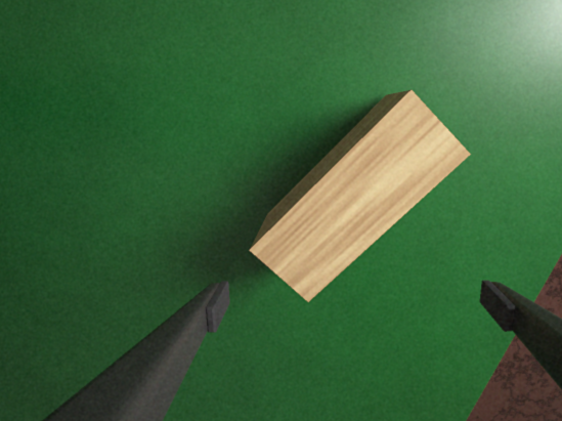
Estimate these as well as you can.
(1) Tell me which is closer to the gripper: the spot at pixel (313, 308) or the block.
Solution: The block.
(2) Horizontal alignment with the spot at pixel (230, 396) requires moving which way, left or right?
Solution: Left.
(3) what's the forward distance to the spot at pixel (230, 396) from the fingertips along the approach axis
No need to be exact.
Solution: Approximately 14 cm.
